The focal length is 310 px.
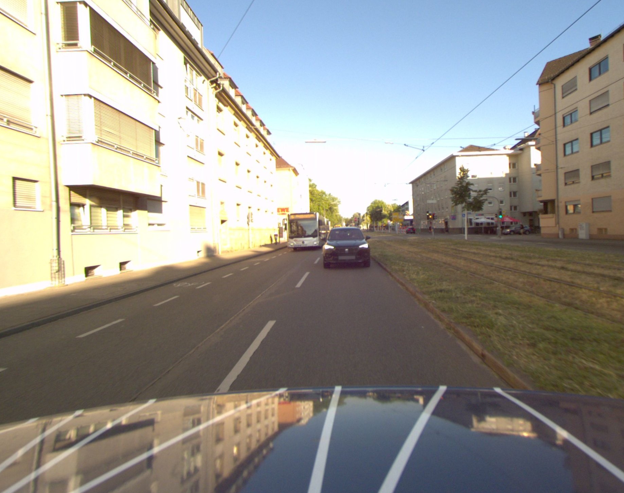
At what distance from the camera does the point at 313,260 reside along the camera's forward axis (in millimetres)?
17058

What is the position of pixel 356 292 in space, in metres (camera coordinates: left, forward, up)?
(-1.28, 8.50, -1.24)

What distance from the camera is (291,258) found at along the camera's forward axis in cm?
1875

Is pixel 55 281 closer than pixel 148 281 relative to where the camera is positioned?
Yes

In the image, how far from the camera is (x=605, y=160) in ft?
73.8

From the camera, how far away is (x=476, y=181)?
178 feet

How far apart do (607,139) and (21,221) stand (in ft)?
115

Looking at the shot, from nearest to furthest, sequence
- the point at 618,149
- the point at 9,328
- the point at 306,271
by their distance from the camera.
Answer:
the point at 9,328, the point at 306,271, the point at 618,149

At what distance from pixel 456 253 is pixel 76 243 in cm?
1835

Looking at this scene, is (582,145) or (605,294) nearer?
(605,294)

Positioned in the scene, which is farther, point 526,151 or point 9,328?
point 526,151

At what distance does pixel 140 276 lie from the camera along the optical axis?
12.3m

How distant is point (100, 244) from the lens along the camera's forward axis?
1139 centimetres

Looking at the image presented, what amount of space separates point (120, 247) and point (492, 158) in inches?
2375

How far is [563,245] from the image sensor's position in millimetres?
23973

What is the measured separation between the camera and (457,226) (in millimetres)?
55941

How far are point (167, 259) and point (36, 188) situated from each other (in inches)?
260

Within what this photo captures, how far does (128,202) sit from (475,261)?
15162 mm

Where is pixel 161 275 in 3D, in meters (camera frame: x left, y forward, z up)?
(5.65, 12.44, -1.09)

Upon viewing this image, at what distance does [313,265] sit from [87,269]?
8.20m

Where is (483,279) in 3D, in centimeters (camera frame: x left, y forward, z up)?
(-541, 930, -105)

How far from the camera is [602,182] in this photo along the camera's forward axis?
2295 cm

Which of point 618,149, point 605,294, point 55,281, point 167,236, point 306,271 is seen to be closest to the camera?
point 605,294
